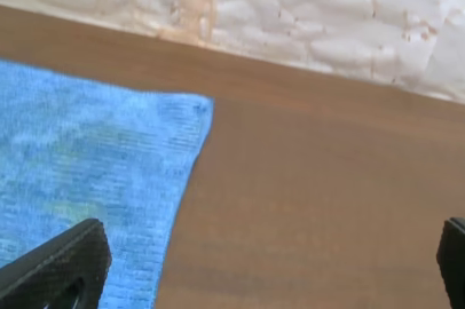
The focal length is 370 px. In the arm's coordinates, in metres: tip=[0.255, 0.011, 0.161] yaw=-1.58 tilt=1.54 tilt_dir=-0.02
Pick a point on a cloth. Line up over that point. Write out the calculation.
Cloth: at (45, 149)
Going straight down, the gripper lands: below the image
Offset right in the image ≈ -0.182 m
Offset up in the image ≈ 0.194 m
Image right, in the arm's axes = (cos(yaw), sin(yaw)) = (cos(-1.58), sin(-1.58)) = (-0.009, -1.000)
Image up, in the arm's axes = (-sin(yaw), cos(yaw)) = (1.000, -0.009)
Move = offset right × image right + offset up × image up = -0.182 × (-0.009, -1.000) + 0.194 × (1.000, -0.009) = (0.196, 0.180) m
New position = tip + move = (0.255, 0.011) + (0.196, 0.180) = (0.451, 0.191) m
Length of the move = √(0.196² + 0.180²) = 0.266 m
Lined up to begin with (within 0.02 m)? 0.266 ≥ 0.02, so no
